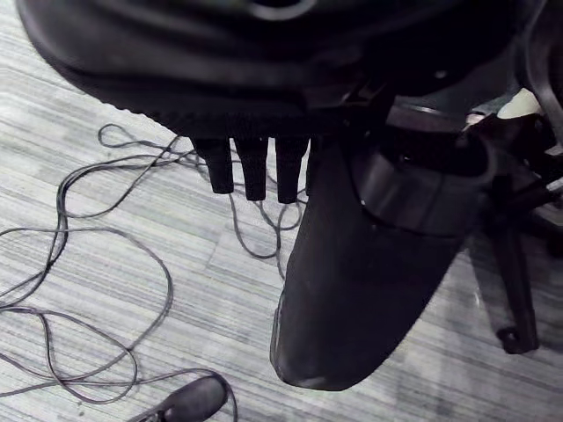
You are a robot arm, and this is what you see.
the spot at (358, 295) camera depth	6.4 cm
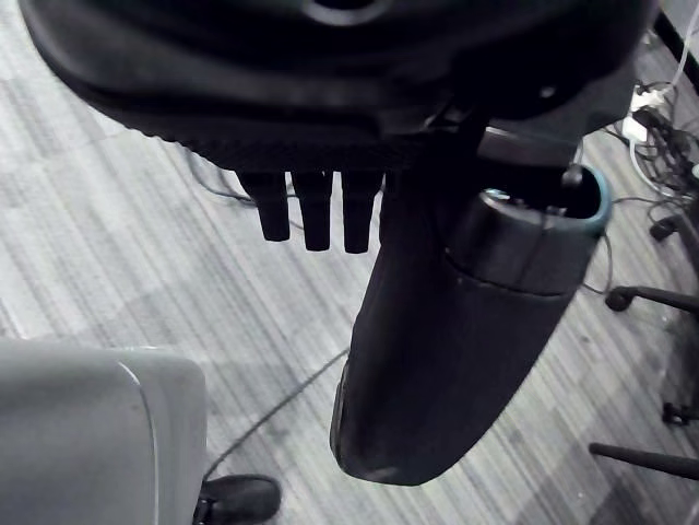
the spot at (413, 448) camera depth	7.2 cm
